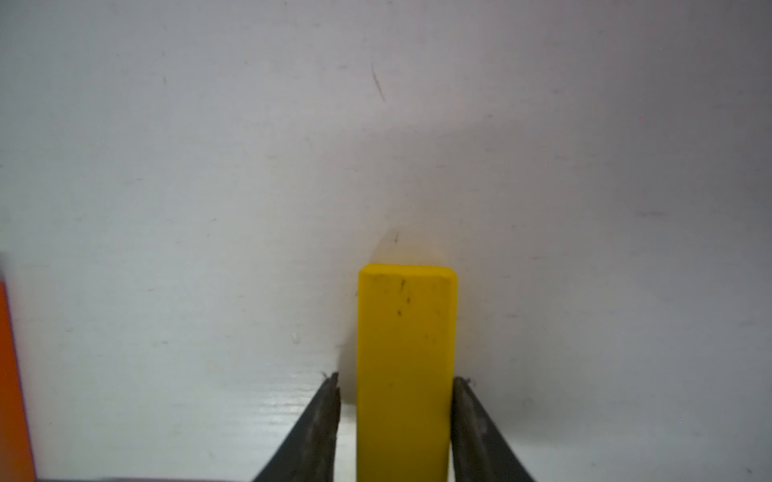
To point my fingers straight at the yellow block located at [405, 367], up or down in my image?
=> up
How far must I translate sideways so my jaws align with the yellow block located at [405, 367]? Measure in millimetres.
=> right: 1
